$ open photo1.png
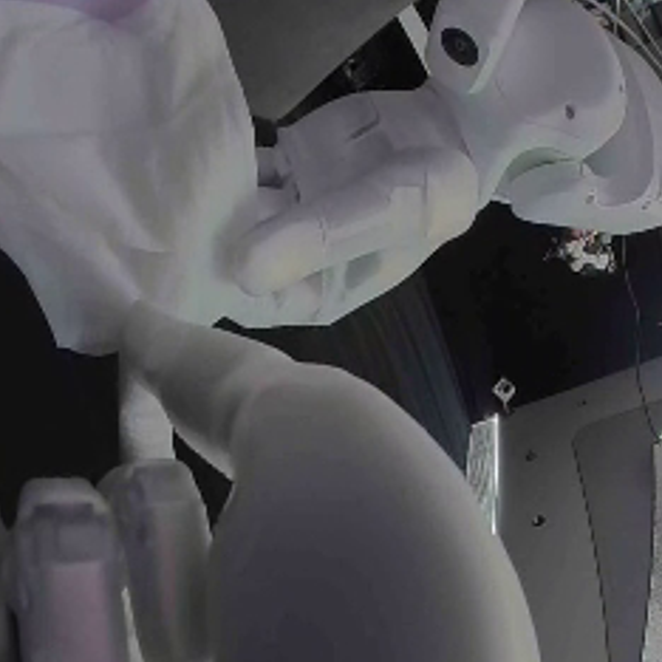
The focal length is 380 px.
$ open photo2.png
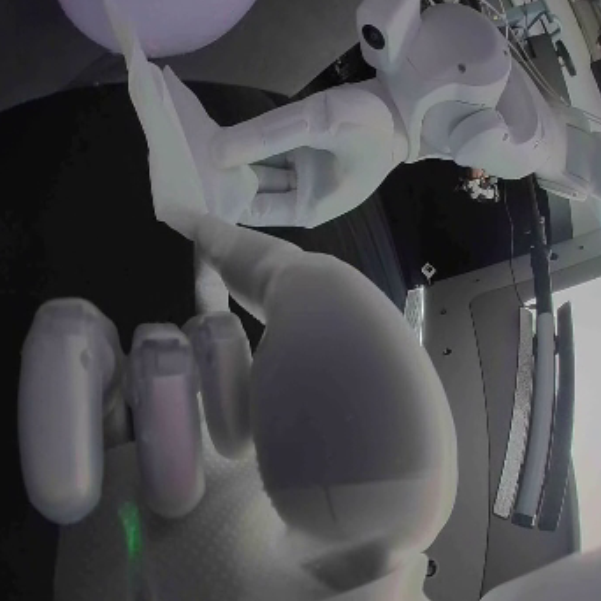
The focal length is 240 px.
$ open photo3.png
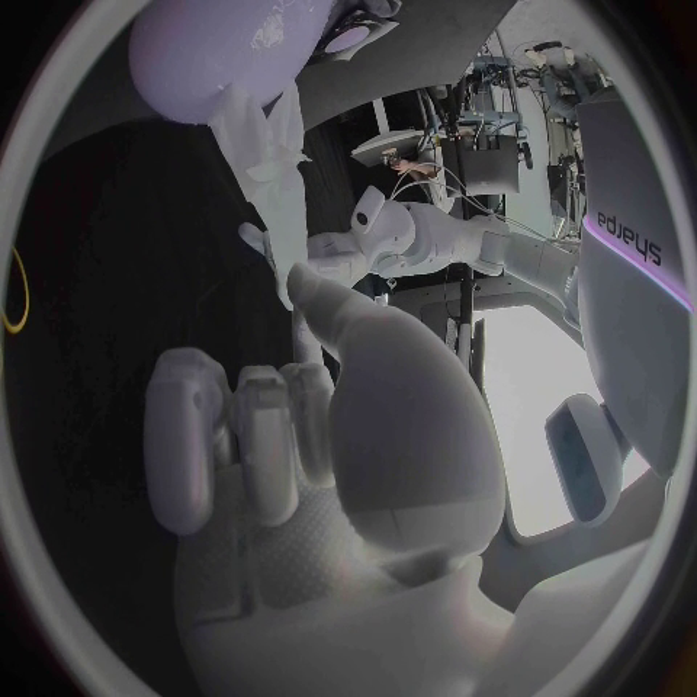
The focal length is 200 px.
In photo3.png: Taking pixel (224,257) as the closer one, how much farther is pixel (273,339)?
Depth difference is 0.27 m.
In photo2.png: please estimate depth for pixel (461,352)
About 1.77 m.
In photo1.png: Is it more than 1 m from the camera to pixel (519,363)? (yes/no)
Yes.
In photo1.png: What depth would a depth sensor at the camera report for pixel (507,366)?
Around 2.86 m.
